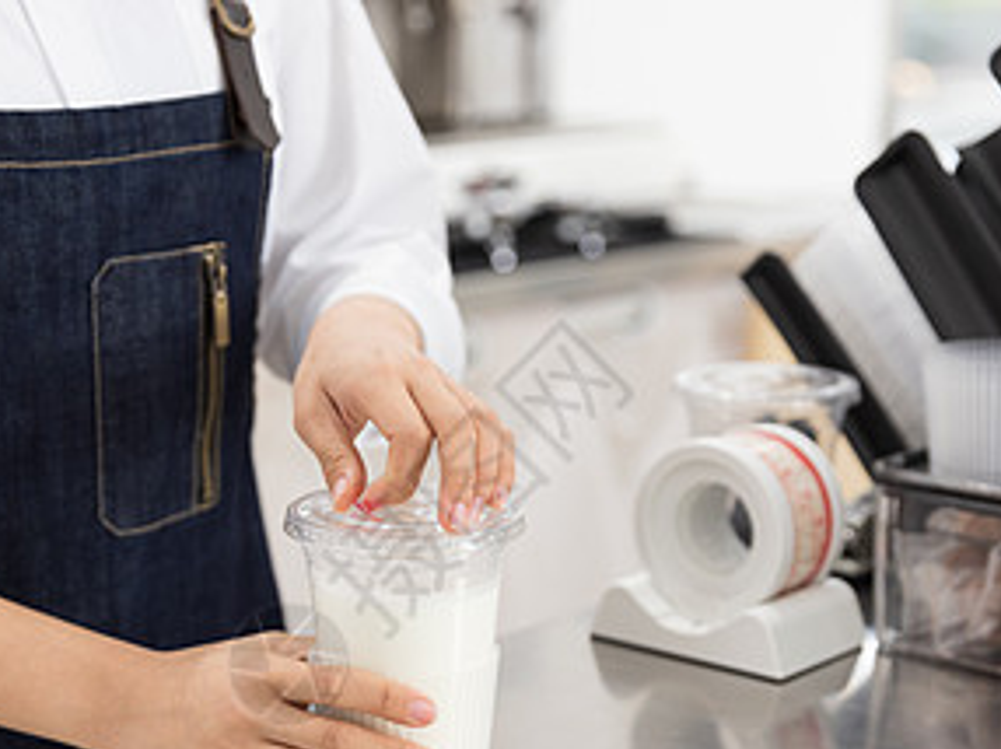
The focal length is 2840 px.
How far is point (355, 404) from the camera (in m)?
1.275
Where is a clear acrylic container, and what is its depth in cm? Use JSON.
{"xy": [957, 568], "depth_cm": 139.1}
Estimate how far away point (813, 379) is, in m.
1.477
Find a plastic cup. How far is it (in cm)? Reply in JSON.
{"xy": [411, 617], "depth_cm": 116.7}
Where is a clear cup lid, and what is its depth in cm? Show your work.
Pixel: (400, 530)
Opposite edges: (285, 523), (519, 533)
Span in pixels = √((519 − 285)² + (533 − 523)²) = 234 px
Actual span ≈ 9.7 cm
Depth = focal length × actual span / span in pixels = 2840 × 9.7 / 234 = 117.7 cm
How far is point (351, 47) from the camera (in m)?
1.510
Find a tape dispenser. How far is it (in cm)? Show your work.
Pixel: (740, 558)
Opposite edges: (708, 663), (775, 425)
Span in pixels = √((775 − 708)² + (663 − 425)²) = 247 px
Actual span ≈ 12.1 cm
Depth = focal length × actual span / span in pixels = 2840 × 12.1 / 247 = 139.1 cm
